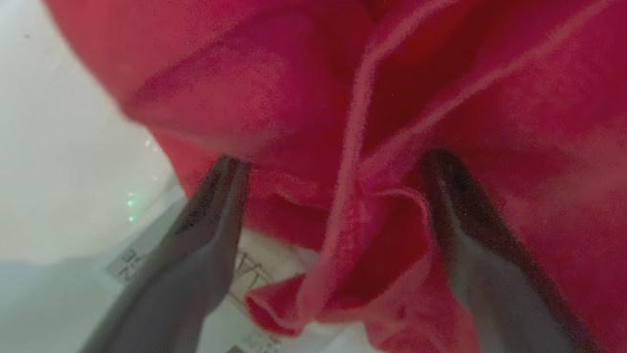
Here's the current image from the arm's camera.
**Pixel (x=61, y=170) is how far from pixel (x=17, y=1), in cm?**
4.4 centimetres

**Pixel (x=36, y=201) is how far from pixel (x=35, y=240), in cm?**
1.1 centimetres

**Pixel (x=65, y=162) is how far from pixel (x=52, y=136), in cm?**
0.8 centimetres

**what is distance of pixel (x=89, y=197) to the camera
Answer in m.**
0.135 metres

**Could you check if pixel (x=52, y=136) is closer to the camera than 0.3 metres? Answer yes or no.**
Yes

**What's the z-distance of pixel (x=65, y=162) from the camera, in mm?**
132 millimetres

